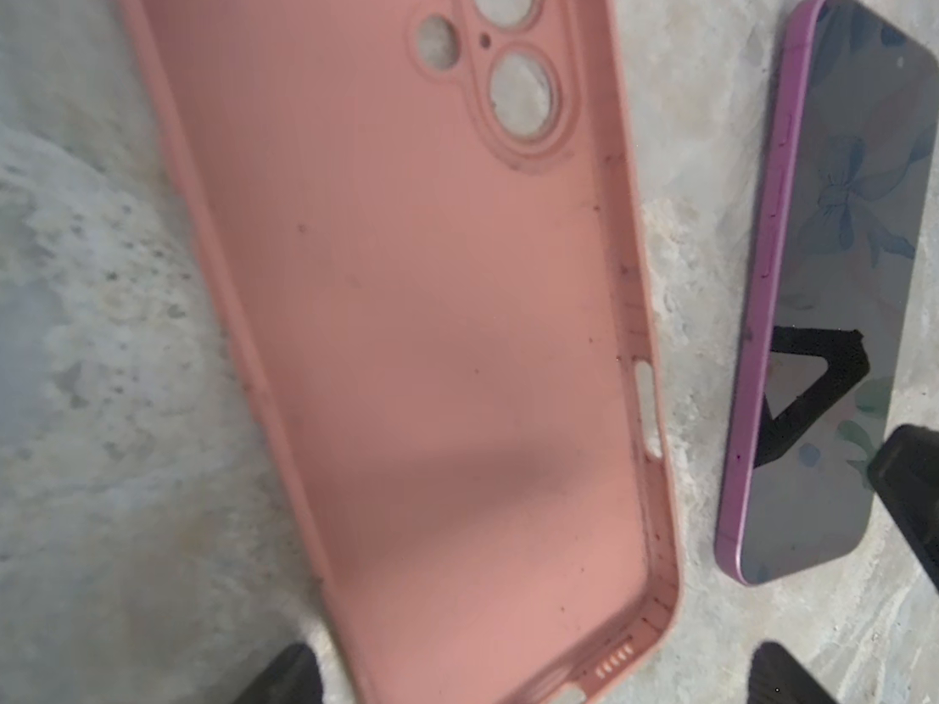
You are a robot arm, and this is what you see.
> After mirroring the image top-to-bottom, on which side of the gripper, left or right, would the purple-edged phone seen at <862, 85> sit?
right
> Is the purple-edged phone seen at <862, 85> closer to the right or left edge of the photo?
right
